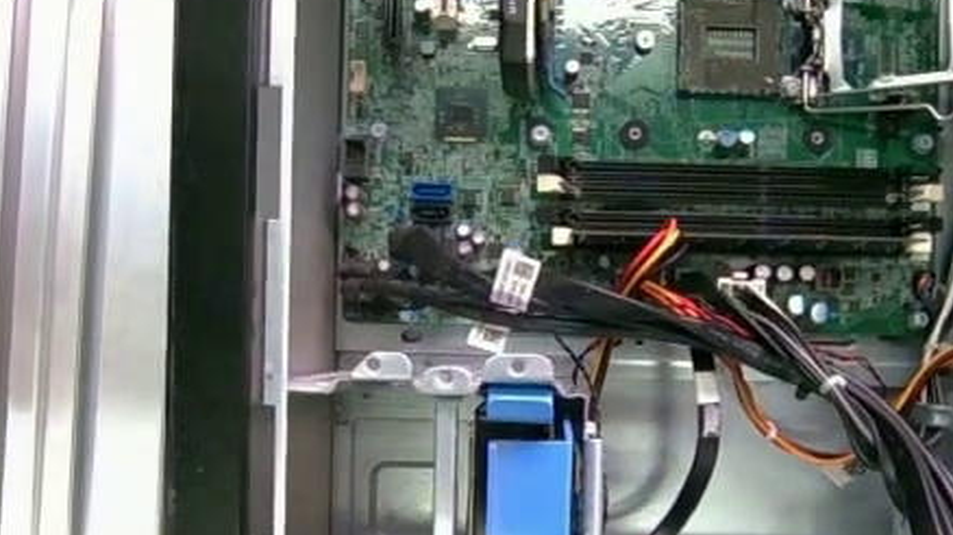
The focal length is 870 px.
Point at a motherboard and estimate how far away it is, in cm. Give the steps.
Pixel: (586, 40)
Edge pixels: (346, 67), (873, 82)
Size in pixels = √((873 - 346)² + (82 - 67)²) = 527 px
Physical size ≈ 21.4 cm
Distance = focal length × physical size / size in pixels = 870 × 21.4 / 527 = 35.3 cm
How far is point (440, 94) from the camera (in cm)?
35.3
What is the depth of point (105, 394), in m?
0.377
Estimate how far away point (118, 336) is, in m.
0.377
